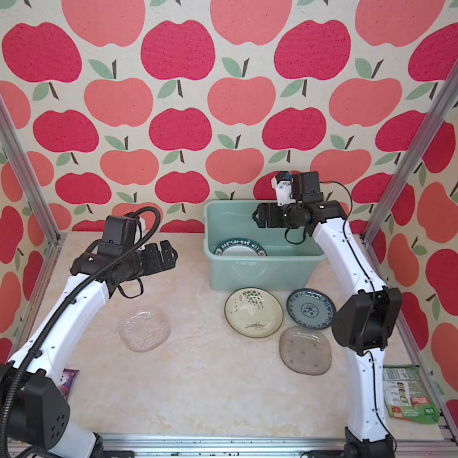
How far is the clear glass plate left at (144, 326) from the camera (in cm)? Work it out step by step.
Endpoints: (127, 344), (162, 308)
Real span ~ 14.9 cm
Span in the image = sqrt((162 - 127)**2 + (344 - 308)**2) = 50 px
Focal length ~ 330 px
Depth = focal length * real span / span in the image = 330 * 14.9 / 50 = 98.3 cm
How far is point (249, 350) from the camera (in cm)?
94.8
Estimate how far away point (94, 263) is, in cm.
57.1
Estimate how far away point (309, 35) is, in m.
0.81
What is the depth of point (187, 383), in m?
0.89
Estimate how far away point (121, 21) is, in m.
0.78
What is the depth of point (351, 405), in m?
0.68
